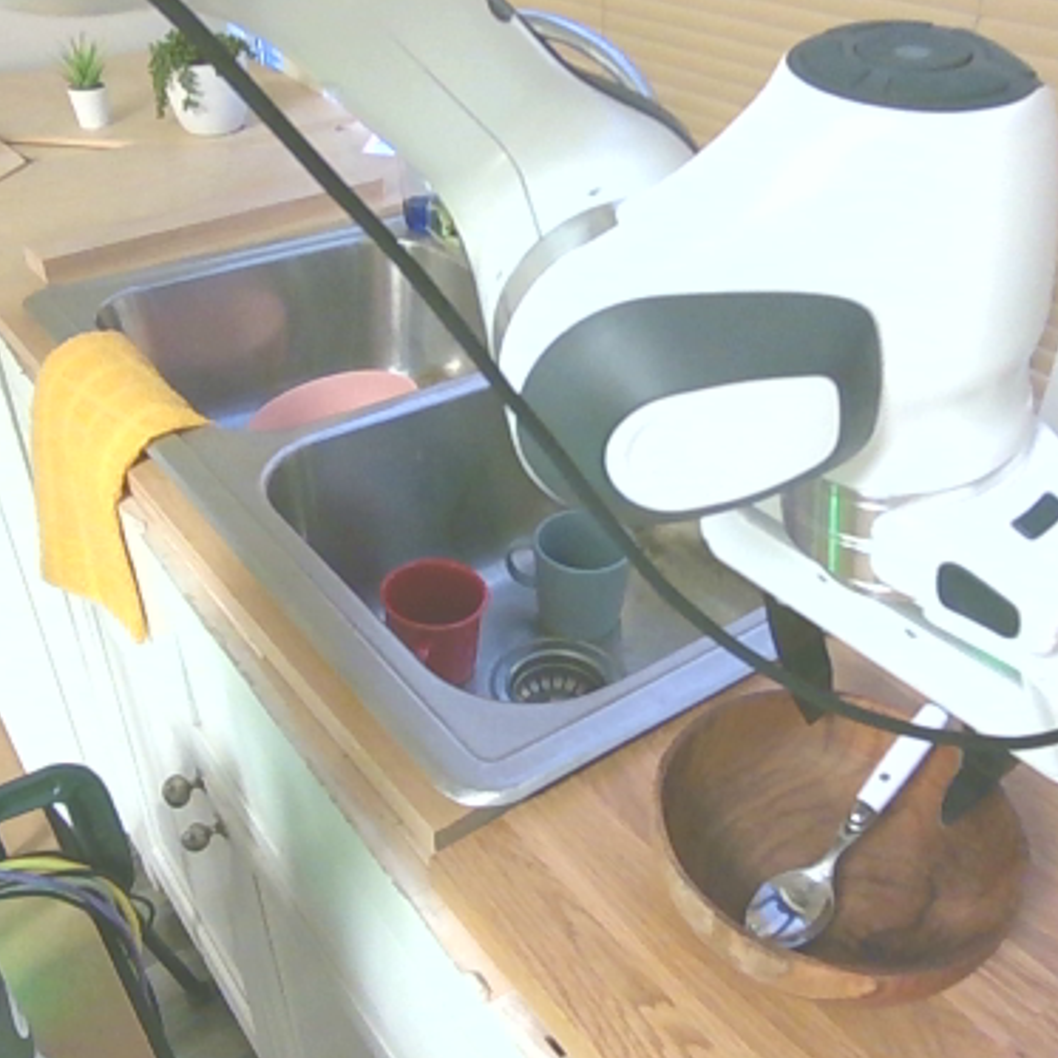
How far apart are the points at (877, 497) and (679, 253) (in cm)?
11.7
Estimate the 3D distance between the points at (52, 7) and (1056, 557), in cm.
33.1
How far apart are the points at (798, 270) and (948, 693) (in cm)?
20.4
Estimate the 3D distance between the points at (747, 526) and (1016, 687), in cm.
13.4
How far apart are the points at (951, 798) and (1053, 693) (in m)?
0.132
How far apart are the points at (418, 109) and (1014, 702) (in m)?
0.297
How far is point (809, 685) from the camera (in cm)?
55.1
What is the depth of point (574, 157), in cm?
37.8
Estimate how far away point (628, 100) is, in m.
0.411
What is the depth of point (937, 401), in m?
0.347
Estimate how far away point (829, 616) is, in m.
0.480
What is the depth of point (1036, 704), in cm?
39.7
